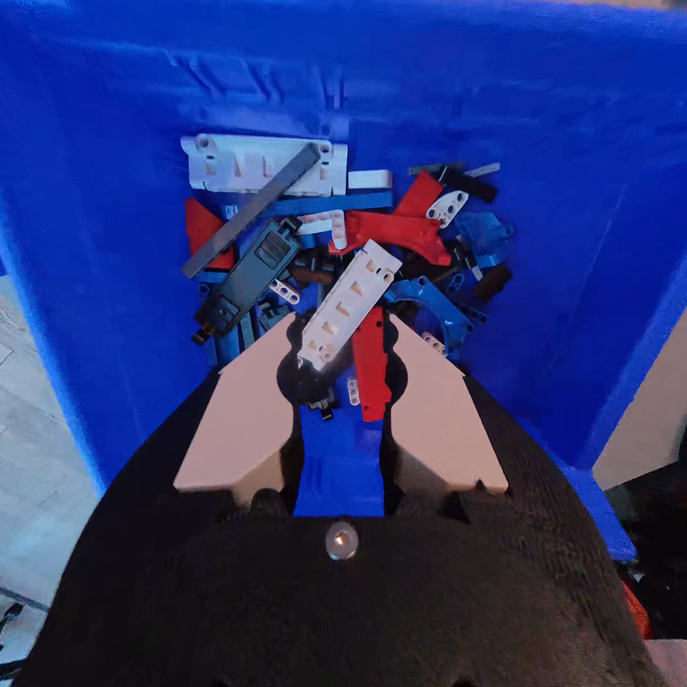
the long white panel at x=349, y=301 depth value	171 mm
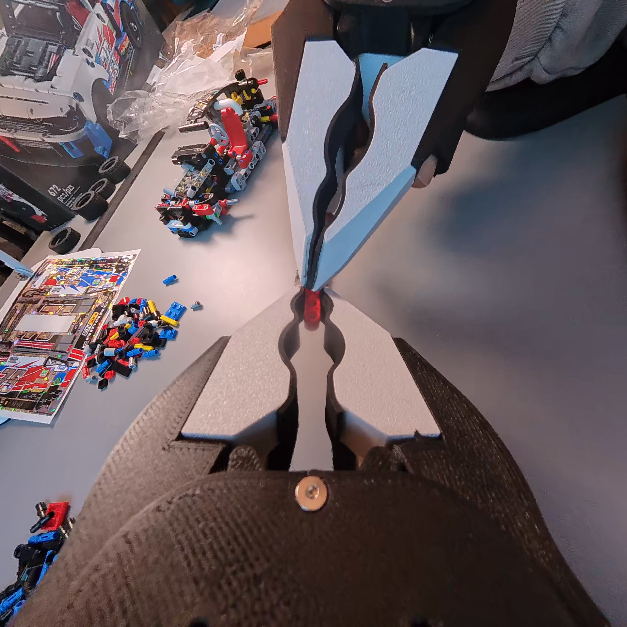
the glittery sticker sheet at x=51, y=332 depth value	301 mm
